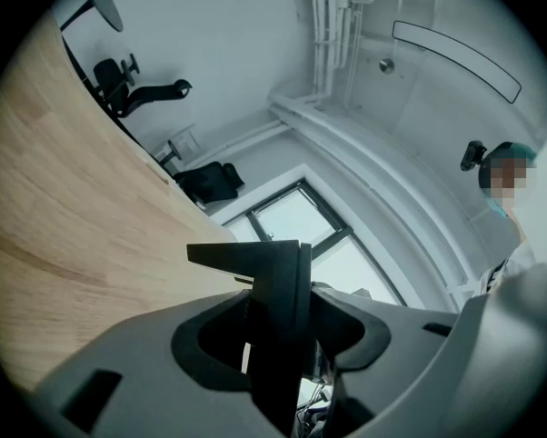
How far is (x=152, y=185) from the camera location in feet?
1.052

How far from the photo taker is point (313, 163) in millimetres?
1647

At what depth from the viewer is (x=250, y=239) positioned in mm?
1687

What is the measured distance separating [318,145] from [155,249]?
187.7cm

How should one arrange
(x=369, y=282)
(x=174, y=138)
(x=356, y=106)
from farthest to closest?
1. (x=356, y=106)
2. (x=174, y=138)
3. (x=369, y=282)

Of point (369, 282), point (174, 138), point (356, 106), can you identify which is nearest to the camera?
point (369, 282)

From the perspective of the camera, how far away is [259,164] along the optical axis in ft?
5.802

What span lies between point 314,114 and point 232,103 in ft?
3.825

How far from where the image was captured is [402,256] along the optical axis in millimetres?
1002

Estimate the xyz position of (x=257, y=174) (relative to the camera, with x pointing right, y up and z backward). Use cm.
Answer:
(-20.2, 57.3, -170.0)

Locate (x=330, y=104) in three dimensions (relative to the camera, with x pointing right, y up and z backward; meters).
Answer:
(1.010, 2.087, -1.960)

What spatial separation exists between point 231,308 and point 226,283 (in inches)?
17.00

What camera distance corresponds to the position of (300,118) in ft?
5.276

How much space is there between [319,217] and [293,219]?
1.090 ft

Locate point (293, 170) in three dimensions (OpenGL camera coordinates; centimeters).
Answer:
(25.7, 61.7, -167.8)

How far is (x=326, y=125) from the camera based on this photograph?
1205 millimetres

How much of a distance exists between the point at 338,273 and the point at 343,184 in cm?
100.9

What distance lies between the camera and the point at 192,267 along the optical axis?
0.318 metres

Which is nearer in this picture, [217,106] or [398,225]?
[398,225]

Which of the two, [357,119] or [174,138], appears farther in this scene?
[357,119]

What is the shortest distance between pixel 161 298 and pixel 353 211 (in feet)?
4.971

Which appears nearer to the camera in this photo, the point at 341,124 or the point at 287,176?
the point at 341,124

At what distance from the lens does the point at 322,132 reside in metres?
1.411
